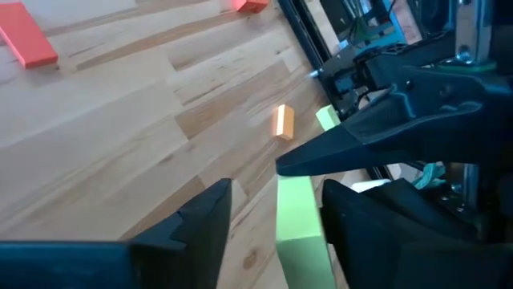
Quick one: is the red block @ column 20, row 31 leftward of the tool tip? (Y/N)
Y
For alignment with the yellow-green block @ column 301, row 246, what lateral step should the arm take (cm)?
0.3 cm to the right, more or less.
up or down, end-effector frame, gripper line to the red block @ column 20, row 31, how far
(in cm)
Move 7.5 cm up.
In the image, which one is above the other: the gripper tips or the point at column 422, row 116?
The point at column 422, row 116 appears above the gripper tips in the image.
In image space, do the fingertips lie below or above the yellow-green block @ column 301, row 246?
The fingertips appear above the yellow-green block @ column 301, row 246 in the 2D image.
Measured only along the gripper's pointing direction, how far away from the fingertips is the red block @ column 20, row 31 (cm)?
Roughly 18.1 cm ahead of the tips.
